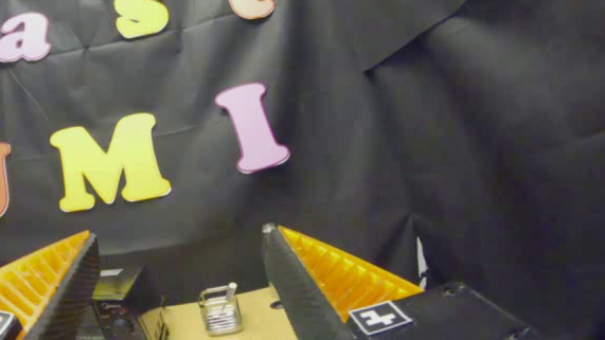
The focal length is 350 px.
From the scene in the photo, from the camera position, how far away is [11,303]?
0.078m

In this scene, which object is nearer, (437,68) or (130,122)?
(437,68)

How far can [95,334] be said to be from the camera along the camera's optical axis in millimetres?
424

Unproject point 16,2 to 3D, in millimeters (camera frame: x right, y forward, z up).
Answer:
(-1108, 847, 741)

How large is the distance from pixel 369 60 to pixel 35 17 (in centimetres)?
125.3

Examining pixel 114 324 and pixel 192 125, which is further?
pixel 192 125

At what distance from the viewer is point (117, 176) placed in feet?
3.054

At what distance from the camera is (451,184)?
88.2 cm

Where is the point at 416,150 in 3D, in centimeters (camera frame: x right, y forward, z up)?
(34.7, 98.5, 4.5)

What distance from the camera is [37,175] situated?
836 mm

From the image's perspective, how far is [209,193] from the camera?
988mm

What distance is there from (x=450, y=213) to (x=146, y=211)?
88.3 centimetres

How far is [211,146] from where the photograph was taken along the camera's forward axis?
101.2cm

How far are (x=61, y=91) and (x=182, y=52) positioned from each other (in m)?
0.451

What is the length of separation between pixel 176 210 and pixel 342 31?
86.9 centimetres

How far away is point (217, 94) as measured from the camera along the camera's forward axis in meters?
1.035

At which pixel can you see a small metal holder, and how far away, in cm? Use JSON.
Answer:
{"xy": [220, 310], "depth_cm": 65.9}

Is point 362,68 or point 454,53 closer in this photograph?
point 454,53
